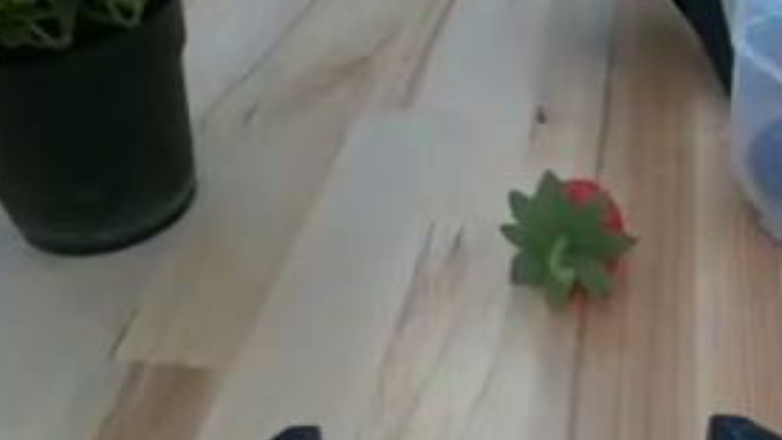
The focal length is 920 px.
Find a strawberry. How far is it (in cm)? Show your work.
Pixel: (568, 235)
Edges: (514, 246), (623, 227)
Apparent span = sqrt((623 - 514)^2 + (246 - 227)^2) = 111 px
Real span ≈ 3.2 cm
Depth = focal length * real span / apparent span = 920 * 3.2 / 111 = 26.5 cm
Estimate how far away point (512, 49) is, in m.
0.40
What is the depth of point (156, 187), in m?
0.31
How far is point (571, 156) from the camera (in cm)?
33.6
